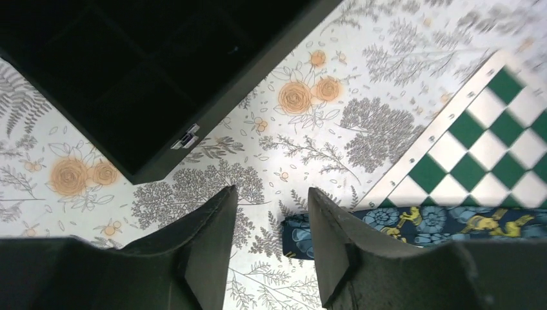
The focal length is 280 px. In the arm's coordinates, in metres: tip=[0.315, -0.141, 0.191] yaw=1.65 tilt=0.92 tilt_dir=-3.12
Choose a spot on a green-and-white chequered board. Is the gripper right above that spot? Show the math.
Green-and-white chequered board: pixel (473, 164)
Spot straight below the gripper: (261, 180)
Error right in the image ≈ 0.261 m
Error up in the image ≈ 0.019 m
Image right, in the arm's axes = (cos(yaw), sin(yaw)) = (cos(1.65), sin(1.65)) = (-0.079, 0.997)
Image up, in the arm's axes = (-sin(yaw), cos(yaw)) = (-0.997, -0.079)
Move = error right × image right + error up × image up = 0.261 × (-0.079, 0.997) + 0.019 × (-0.997, -0.079) = (-0.040, 0.259) m
New position = tip + move = (0.315, -0.141) + (-0.040, 0.259) = (0.275, 0.118) m
Distance to move = √((-0.040)² + 0.259²) = 0.262 m
Lined up (within 0.02 m)? 0.262 ≥ 0.02, so no
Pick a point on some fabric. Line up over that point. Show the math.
Fabric: pixel (427, 225)
Spot straight below the gripper: (261, 180)
Error right in the image ≈ 0.195 m
Error up in the image ≈ -0.053 m
Image right, in the arm's axes = (cos(yaw), sin(yaw)) = (cos(1.65), sin(1.65)) = (-0.079, 0.997)
Image up, in the arm's axes = (-sin(yaw), cos(yaw)) = (-0.997, -0.079)
Move = error right × image right + error up × image up = 0.195 × (-0.079, 0.997) + (-0.053) × (-0.997, -0.079) = (0.037, 0.199) m
New position = tip + move = (0.315, -0.141) + (0.037, 0.199) = (0.352, 0.058) m
Distance to move = √(0.037² + 0.199²) = 0.202 m
Lined up before the move (within 0.02 m)? 0.202 ≥ 0.02, so no
